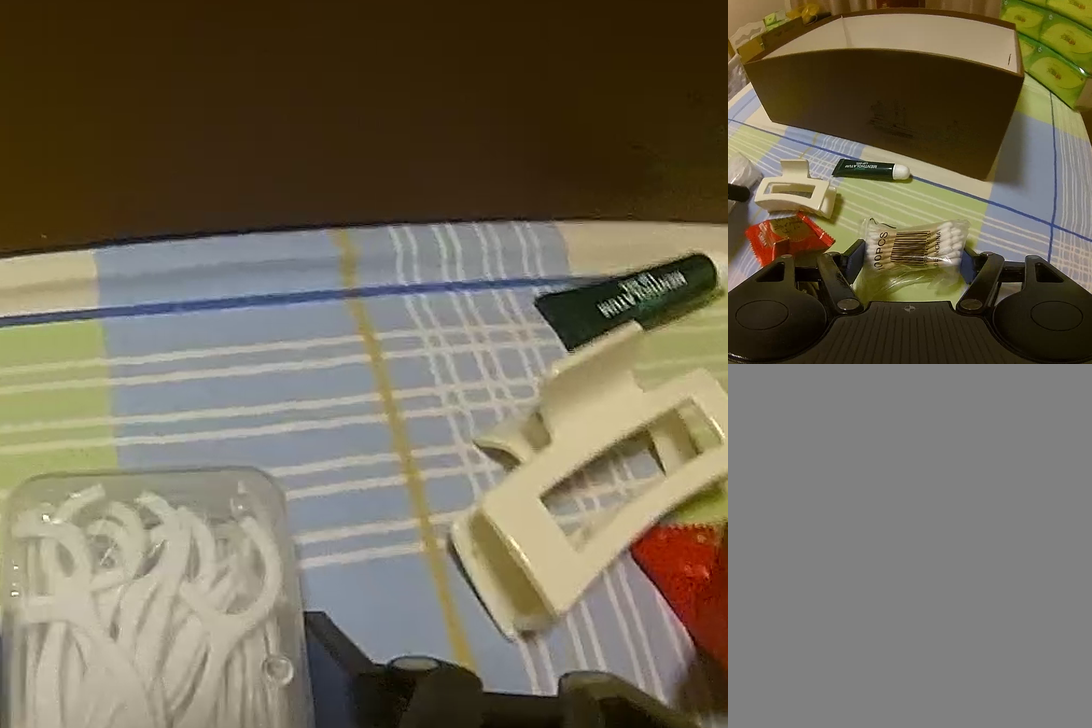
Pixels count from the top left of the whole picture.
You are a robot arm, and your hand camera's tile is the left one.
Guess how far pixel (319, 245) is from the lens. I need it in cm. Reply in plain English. The distance from the camera to pixel (319, 245) is 22.5 cm.
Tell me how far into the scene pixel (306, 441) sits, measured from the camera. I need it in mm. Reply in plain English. Pixel (306, 441) sits 190 mm from the camera.
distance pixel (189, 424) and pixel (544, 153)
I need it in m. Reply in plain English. distance from pixel (189, 424) to pixel (544, 153) is roughly 0.126 m
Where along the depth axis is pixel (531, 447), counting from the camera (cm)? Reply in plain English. From the lens, pixel (531, 447) is about 19.0 cm away.
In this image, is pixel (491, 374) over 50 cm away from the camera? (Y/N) N.
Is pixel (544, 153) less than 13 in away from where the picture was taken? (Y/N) Y.
